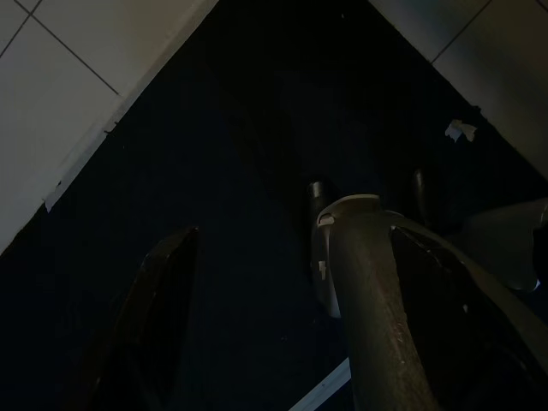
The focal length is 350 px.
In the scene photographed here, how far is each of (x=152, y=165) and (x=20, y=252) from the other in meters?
0.306

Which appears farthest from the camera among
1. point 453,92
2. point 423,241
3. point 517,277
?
point 453,92

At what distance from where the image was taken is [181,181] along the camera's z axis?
0.610m

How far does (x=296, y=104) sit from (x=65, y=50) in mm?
413

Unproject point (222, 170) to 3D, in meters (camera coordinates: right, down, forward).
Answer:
(-0.098, -0.060, 0.605)

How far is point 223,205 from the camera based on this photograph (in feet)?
2.018

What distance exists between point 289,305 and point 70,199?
1.467 ft

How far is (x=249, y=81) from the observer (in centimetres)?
58.0

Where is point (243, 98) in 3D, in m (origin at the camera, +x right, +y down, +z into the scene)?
(-0.059, -0.182, 0.585)

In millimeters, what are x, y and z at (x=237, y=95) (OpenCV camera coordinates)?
(-69, -186, 585)

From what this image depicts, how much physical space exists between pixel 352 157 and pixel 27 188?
1.944 ft

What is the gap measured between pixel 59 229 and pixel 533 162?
0.854 meters

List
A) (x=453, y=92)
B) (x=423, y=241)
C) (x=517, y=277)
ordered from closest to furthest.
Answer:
(x=423, y=241) < (x=517, y=277) < (x=453, y=92)

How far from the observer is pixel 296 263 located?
2.057 ft

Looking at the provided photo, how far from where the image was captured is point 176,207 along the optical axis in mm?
617

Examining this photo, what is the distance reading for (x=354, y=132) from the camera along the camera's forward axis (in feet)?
1.935

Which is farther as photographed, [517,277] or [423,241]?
[517,277]

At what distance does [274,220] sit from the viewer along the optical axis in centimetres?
61.8

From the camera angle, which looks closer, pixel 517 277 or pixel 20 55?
pixel 517 277

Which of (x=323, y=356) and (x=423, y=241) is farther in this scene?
(x=323, y=356)

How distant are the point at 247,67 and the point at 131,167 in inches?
10.58

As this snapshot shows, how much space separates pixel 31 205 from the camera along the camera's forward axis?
629 mm

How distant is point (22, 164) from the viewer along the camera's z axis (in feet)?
2.035
